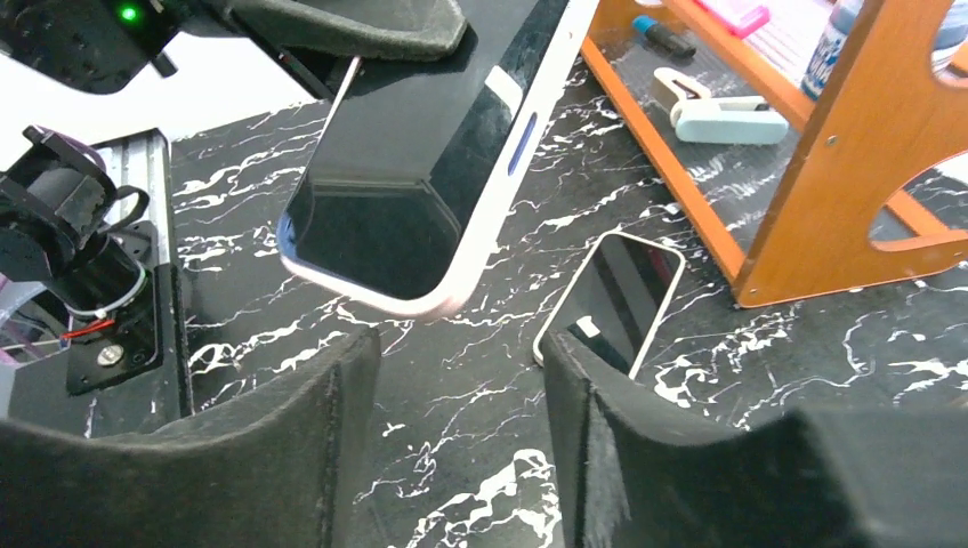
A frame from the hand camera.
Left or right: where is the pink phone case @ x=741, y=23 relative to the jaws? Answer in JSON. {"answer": "right"}
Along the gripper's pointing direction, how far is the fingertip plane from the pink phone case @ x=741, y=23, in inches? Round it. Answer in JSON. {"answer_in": 11}
